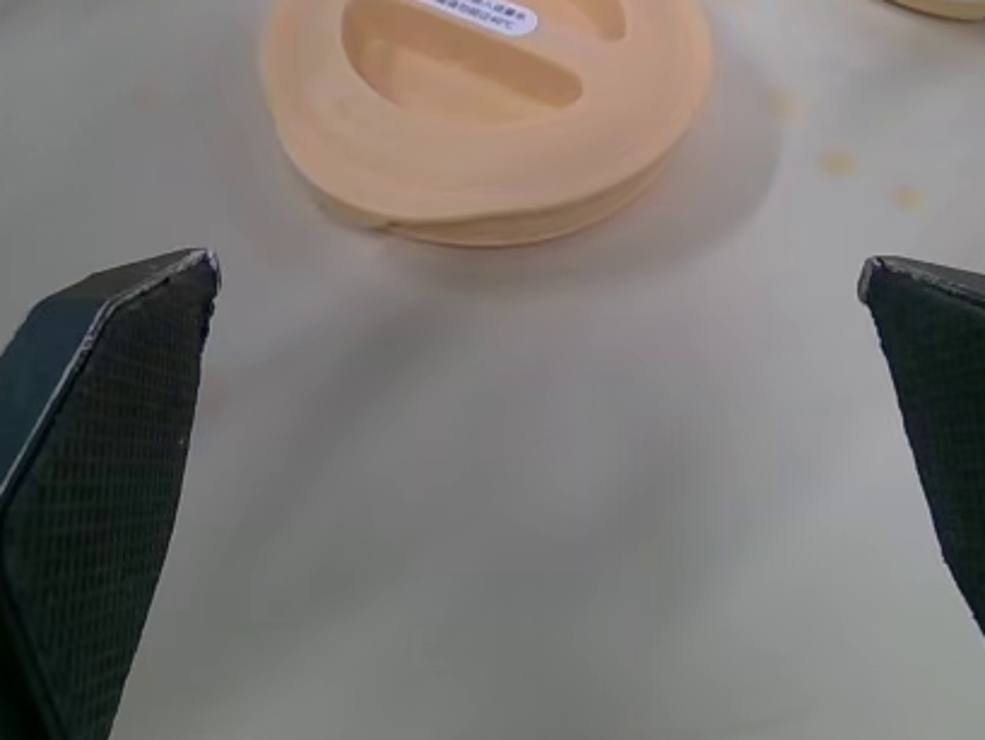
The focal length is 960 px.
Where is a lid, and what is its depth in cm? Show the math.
Position in the image: (487, 66)
Opposite edges: (263, 72), (709, 72)
Apparent size = 709 - 263 = 446 px
True size ≈ 12.2 cm
Depth = focal length * true size / apparent size = 960 * 12.2 / 446 = 26.3 cm
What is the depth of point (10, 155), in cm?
27.5
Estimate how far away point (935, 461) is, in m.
0.089
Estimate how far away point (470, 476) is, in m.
0.214
